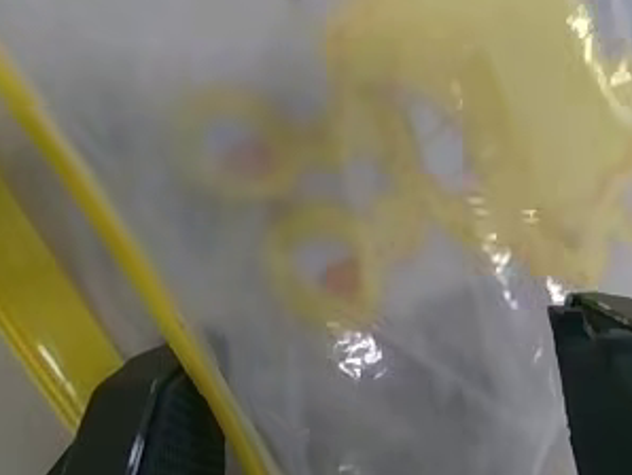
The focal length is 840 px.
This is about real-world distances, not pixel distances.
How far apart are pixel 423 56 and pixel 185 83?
0.04 meters

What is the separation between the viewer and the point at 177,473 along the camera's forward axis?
77mm

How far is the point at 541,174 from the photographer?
0.13 meters

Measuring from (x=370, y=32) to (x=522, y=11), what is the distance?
0.095ft

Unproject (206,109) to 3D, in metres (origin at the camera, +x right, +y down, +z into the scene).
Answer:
(-0.014, -0.016, 0.109)

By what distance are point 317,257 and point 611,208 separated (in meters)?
0.05

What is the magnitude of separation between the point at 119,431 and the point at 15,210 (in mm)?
37

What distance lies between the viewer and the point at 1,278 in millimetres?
97

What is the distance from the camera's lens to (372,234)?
0.12 metres

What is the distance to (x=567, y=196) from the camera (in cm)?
13.1

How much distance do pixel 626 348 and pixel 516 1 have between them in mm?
73

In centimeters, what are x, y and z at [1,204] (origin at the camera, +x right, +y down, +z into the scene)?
(-3.7, -0.4, 9.8)

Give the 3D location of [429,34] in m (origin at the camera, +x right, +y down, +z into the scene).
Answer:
(0.017, -0.030, 0.125)

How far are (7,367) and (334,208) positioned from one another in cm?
4.6

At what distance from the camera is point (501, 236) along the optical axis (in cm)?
12.4

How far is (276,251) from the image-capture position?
0.11 metres

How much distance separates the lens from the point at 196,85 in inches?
4.29

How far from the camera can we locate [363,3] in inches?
4.76
